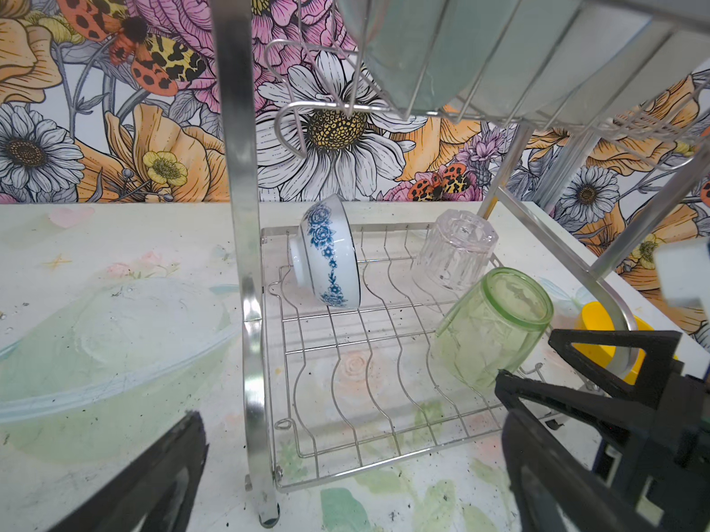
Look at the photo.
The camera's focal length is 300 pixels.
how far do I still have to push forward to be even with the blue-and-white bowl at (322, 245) 19.2 cm
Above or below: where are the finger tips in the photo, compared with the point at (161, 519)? above
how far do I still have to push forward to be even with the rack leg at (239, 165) 6.8 cm
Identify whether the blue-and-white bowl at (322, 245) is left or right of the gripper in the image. left
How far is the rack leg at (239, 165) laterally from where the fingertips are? left 4.7 cm
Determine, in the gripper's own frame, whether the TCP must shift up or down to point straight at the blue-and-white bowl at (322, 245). down
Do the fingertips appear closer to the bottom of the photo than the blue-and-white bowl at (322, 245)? yes
